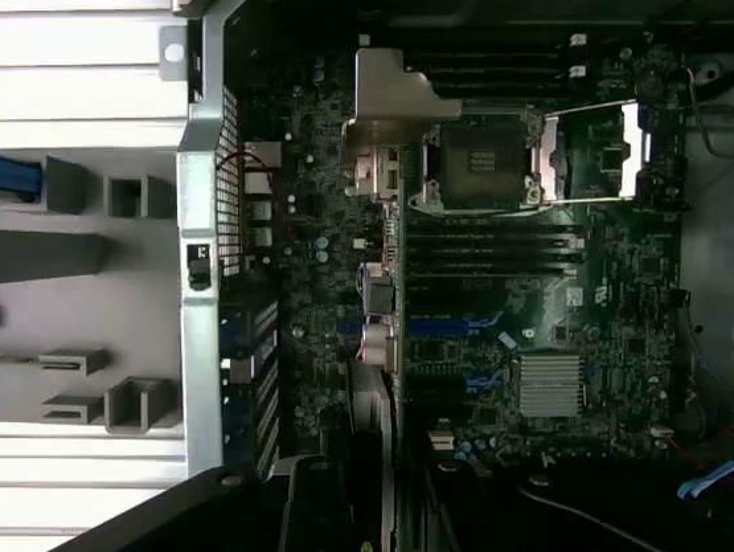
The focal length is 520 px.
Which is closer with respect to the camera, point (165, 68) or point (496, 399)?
point (165, 68)

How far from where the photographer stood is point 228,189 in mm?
282

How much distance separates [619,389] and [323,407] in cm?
21.4

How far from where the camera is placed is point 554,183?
1.173ft

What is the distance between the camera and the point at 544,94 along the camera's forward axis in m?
0.365

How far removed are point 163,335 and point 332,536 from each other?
34.0 centimetres

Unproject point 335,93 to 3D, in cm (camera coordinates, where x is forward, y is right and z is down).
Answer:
(36.3, -2.3, -12.8)

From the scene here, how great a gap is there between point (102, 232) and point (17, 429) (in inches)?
6.75

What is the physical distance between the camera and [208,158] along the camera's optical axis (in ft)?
0.716

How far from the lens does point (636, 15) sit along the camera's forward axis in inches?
13.57

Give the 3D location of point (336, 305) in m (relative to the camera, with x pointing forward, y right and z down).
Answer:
(0.374, -0.022, 0.021)

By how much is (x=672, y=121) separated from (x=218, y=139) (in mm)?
318

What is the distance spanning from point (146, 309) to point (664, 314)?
1.245ft

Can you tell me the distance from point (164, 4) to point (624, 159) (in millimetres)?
338

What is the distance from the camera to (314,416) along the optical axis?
0.379 metres

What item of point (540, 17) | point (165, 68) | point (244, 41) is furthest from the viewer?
point (540, 17)

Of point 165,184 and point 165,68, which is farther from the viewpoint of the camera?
point 165,184

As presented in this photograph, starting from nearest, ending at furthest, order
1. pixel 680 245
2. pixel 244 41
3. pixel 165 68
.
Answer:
1. pixel 165 68
2. pixel 244 41
3. pixel 680 245

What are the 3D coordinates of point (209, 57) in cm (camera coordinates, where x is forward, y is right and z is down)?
(23.1, -7.1, -9.8)

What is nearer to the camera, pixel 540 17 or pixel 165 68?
pixel 165 68

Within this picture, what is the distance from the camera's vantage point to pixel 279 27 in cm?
35.5

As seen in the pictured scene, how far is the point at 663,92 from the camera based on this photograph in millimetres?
367

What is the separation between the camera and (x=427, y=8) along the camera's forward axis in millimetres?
340
